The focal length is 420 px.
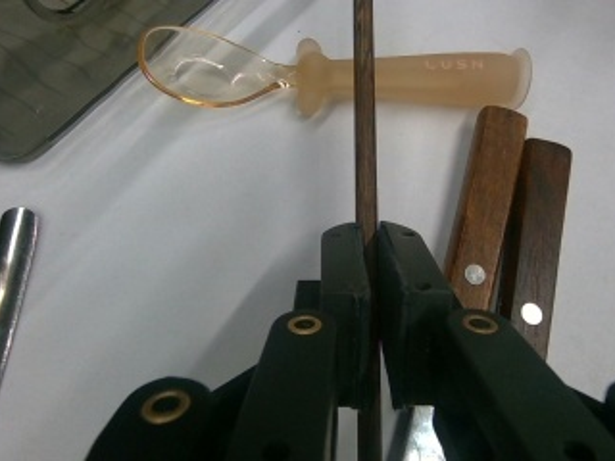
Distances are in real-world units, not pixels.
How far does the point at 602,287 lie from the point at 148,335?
0.14 m

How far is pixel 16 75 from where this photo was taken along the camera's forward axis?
0.12 metres

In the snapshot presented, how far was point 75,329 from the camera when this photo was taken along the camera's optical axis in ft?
0.38

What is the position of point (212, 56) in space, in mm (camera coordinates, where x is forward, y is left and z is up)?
(154, 35, 64)

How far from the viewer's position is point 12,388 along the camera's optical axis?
0.11 metres

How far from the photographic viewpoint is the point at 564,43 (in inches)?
6.51

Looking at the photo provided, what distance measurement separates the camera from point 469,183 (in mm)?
125

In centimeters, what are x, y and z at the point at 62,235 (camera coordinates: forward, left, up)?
(12.7, 7.3, -0.1)

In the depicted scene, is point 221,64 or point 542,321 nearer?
point 542,321

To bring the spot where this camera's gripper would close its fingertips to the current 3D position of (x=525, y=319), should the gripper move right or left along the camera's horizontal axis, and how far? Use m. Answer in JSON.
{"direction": "right", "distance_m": 0.044}

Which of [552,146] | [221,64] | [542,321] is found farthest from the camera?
[221,64]

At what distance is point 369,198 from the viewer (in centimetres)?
11.4

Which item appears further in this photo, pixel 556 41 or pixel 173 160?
pixel 556 41

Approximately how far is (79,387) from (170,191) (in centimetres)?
6.0

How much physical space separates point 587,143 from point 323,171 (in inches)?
3.86

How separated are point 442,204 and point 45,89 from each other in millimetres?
125

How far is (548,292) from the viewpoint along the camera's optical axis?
114 mm

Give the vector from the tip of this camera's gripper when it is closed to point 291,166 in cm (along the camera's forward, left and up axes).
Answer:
(2.6, 2.1, 2.9)

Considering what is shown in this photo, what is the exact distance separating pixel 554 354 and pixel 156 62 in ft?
0.53

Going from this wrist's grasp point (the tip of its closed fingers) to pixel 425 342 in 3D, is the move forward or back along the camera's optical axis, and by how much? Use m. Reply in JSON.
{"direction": "back", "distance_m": 0.036}

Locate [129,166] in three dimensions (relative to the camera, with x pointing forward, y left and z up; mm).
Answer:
(137, 57, 21)

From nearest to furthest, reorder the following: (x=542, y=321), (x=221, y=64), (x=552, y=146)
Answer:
(x=542, y=321) → (x=552, y=146) → (x=221, y=64)

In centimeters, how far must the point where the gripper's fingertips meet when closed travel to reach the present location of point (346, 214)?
1.9

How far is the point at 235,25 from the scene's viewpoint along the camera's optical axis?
6.34 inches

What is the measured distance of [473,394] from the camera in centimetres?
5.9

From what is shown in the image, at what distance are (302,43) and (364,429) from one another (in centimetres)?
12.2

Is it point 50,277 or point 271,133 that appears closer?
point 50,277
